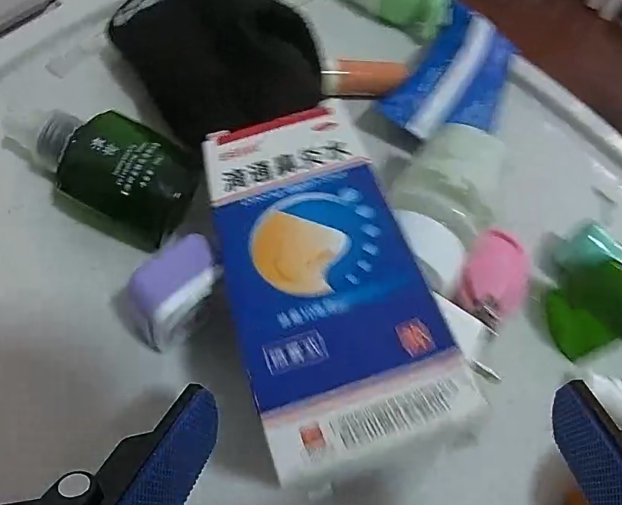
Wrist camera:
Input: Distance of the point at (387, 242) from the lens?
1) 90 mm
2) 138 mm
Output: 2)
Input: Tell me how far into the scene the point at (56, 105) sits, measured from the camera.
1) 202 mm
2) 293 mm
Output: 1)
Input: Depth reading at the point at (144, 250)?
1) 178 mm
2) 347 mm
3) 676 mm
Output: 1)
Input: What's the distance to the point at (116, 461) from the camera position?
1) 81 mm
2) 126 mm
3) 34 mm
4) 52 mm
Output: 1)
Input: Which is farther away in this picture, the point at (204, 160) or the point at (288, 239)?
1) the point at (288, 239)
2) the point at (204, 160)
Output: 2)
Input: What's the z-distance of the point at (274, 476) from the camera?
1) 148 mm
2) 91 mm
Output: 1)
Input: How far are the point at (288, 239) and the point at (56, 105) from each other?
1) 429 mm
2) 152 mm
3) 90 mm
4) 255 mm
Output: 2)
